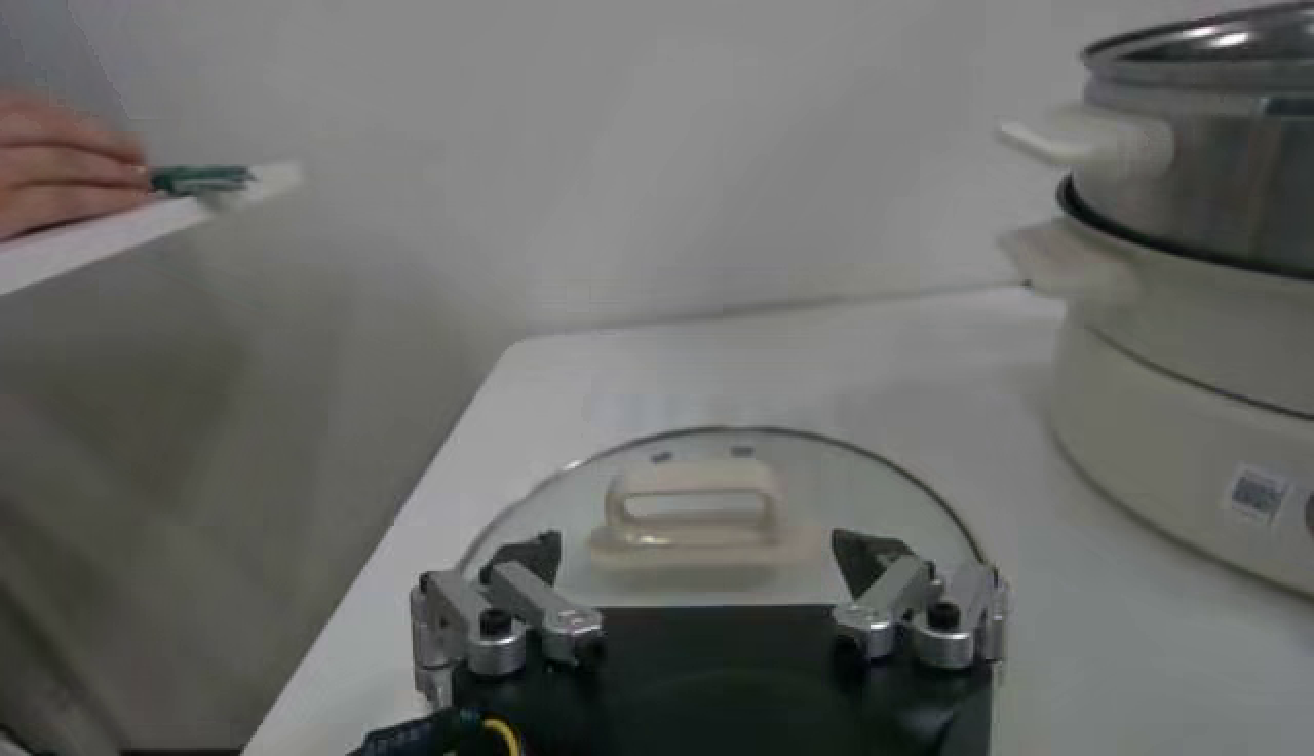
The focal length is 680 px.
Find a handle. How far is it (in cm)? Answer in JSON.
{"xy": [1093, 140], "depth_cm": 27.9}
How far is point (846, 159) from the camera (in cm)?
58.7
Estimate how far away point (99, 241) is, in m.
0.369
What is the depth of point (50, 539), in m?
0.882
